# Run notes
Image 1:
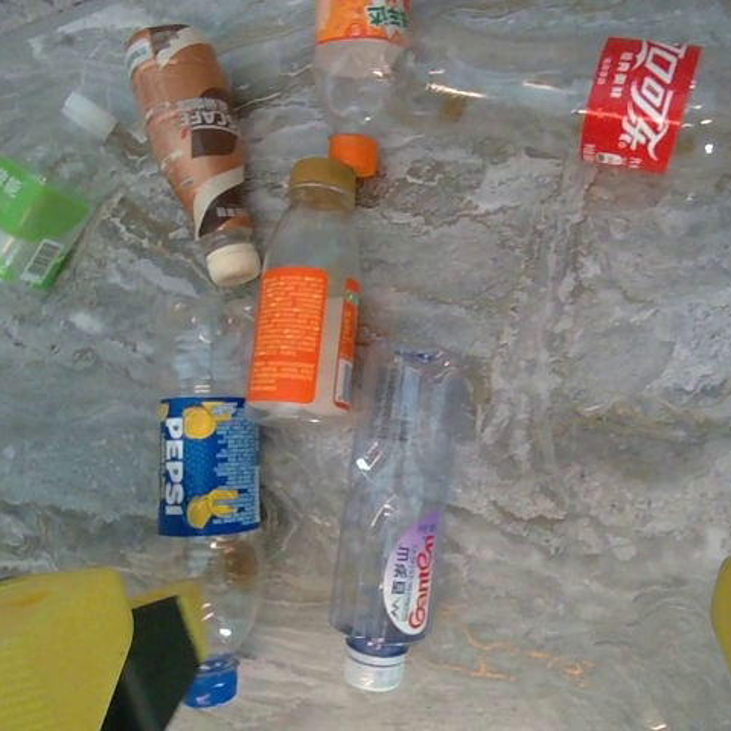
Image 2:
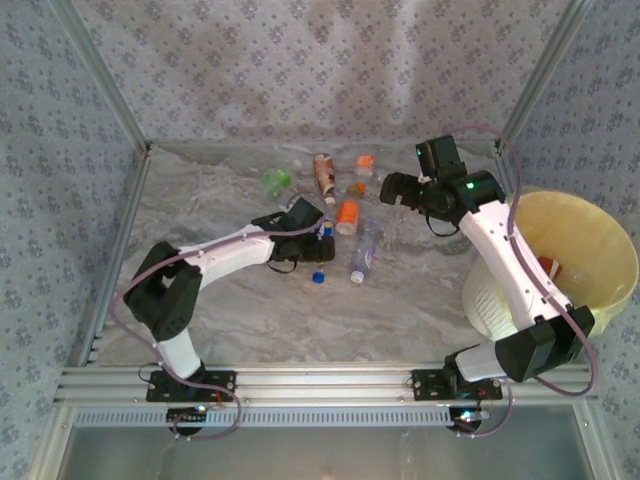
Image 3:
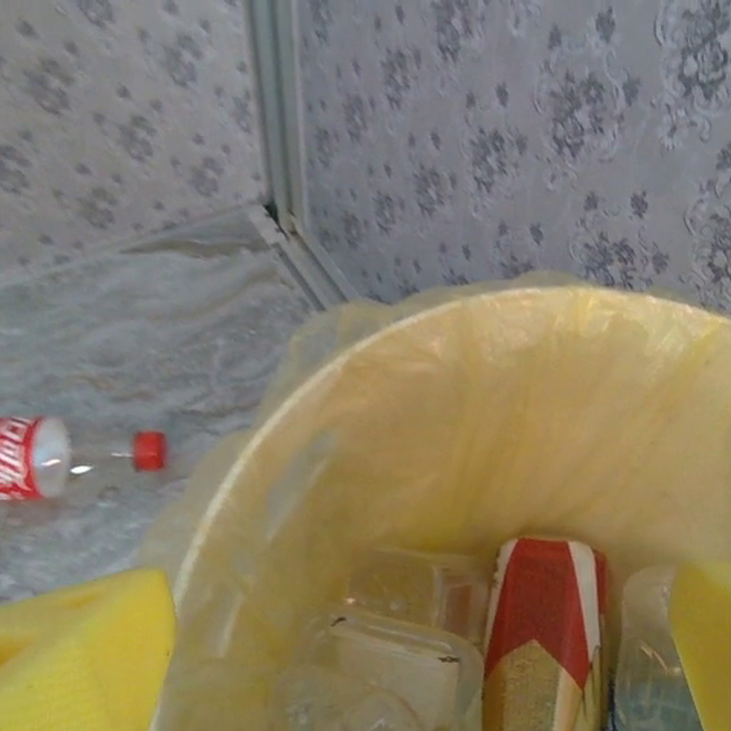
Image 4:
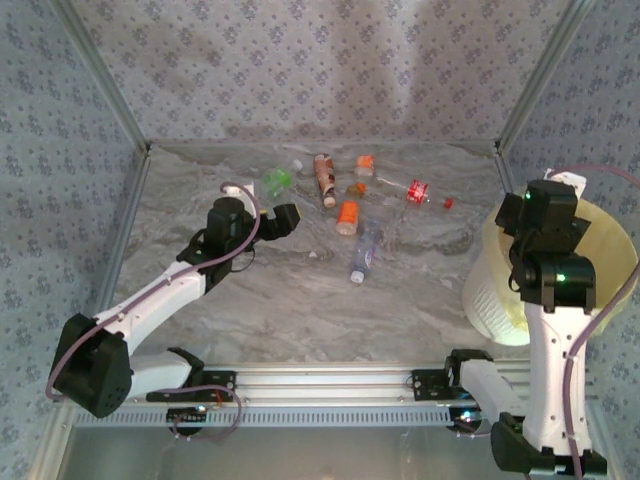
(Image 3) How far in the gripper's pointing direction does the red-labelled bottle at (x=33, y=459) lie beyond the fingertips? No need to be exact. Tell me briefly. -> Close to 28 cm.
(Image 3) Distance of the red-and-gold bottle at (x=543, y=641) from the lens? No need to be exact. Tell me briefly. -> I'd say 31 cm.
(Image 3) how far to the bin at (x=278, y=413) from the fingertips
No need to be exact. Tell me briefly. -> The fingertips are 10 cm from the bin at (x=278, y=413).
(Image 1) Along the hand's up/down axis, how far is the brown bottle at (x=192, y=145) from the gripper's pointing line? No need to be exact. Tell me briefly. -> 4 cm up relative to the gripper axis.
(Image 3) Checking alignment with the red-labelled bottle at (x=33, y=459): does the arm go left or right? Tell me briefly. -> Left, judging by the image.
